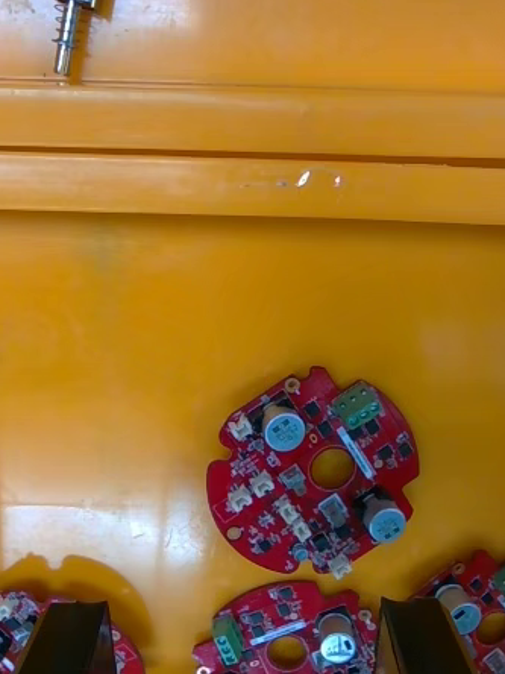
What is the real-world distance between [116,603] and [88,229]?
177 millimetres

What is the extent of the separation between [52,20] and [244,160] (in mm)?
100

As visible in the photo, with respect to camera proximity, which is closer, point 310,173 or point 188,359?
point 310,173

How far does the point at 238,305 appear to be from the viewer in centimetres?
23.3

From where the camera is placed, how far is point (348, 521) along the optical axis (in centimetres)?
25.4

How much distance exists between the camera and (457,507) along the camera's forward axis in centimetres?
26.9

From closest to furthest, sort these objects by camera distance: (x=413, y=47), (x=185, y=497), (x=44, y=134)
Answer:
(x=44, y=134) < (x=413, y=47) < (x=185, y=497)

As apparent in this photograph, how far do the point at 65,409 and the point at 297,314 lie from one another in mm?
103

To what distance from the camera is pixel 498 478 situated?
265 millimetres

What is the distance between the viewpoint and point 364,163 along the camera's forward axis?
0.157 metres

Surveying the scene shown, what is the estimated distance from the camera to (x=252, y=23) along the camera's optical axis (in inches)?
7.98

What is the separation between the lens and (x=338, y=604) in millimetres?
280

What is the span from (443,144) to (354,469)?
14.5 cm

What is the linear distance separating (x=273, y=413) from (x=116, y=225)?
9.2 centimetres

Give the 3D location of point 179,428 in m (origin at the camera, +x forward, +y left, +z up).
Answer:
(0.251, 0.031, -0.039)

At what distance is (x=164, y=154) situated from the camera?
156 mm

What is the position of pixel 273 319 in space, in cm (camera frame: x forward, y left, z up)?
(23.6, -0.8, 0.7)

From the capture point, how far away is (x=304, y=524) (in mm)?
252

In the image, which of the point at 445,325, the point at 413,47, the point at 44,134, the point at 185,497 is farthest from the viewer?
the point at 185,497

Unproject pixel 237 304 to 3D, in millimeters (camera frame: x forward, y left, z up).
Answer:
(233, 6, 13)

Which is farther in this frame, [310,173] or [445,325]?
[445,325]

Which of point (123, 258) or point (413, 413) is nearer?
point (123, 258)

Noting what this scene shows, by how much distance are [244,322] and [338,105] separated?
0.335 ft
